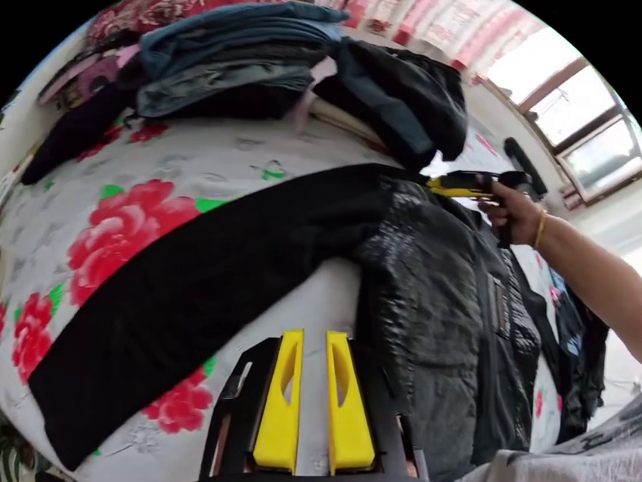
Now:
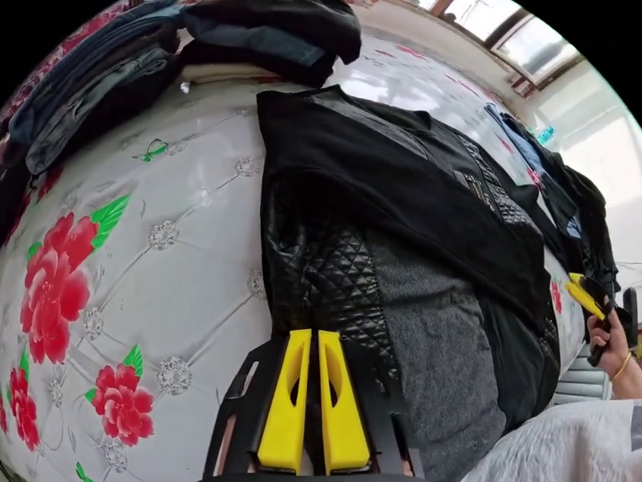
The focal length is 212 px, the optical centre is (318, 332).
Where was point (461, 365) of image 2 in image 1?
[453, 423]
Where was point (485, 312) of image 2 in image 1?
[479, 388]
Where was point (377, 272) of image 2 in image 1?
[415, 338]
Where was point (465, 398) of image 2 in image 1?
[450, 448]
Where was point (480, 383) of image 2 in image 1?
[461, 440]
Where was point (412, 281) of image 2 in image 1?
[437, 351]
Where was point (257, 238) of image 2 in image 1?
[340, 288]
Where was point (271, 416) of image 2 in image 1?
on the gripper
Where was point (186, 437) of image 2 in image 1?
hidden
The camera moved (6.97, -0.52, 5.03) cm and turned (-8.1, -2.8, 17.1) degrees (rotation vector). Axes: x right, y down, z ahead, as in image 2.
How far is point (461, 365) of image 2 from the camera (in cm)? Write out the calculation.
Match in image 1: (453, 423)
Lens distortion: too large to triangulate
Depth by eye ≈ 19.0 cm
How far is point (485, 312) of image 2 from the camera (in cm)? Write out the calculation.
Match in image 1: (479, 388)
Lens distortion: too large to triangulate
Depth by eye ≈ 20.7 cm
